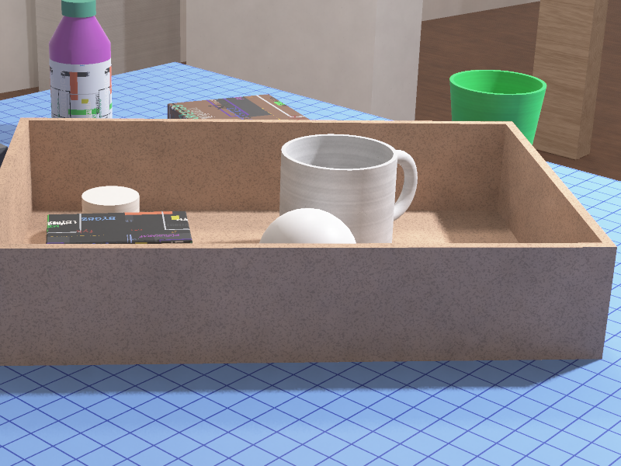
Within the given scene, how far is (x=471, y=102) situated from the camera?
1.02 m

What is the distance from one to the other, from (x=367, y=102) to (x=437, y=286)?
6.988 feet

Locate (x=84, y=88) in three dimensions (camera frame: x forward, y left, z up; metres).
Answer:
(1.125, 0.198, 0.127)

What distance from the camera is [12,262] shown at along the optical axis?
73.2 centimetres

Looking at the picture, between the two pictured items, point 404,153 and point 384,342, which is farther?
point 404,153

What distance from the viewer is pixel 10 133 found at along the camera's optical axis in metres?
1.18

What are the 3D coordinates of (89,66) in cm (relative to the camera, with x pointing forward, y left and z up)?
(112.0, 19.3, 14.6)

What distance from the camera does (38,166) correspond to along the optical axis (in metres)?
0.97

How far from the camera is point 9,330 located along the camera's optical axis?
747mm

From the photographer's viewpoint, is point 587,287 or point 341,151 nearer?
point 587,287

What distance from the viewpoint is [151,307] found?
0.75 m

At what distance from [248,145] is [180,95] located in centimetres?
34.9

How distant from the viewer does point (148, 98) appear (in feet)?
4.28

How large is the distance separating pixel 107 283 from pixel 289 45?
2.29 metres

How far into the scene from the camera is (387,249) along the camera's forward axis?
75.1 centimetres

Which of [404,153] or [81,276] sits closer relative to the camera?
[81,276]

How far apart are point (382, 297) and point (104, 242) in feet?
0.56

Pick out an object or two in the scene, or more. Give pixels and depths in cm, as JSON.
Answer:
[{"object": "bottle", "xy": [80, 64], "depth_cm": 111.6}]
